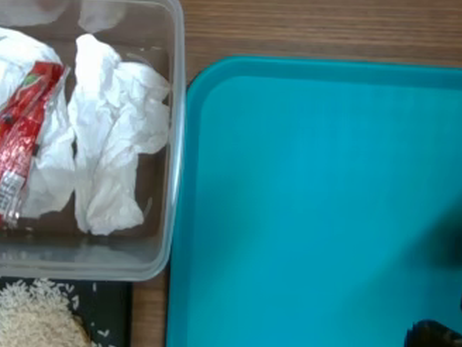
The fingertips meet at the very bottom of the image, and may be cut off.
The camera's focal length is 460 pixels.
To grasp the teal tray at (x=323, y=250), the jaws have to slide right.
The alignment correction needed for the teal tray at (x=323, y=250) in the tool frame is 0.111 m to the right and 0.149 m down.
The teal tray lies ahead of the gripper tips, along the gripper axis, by 0.243 m.
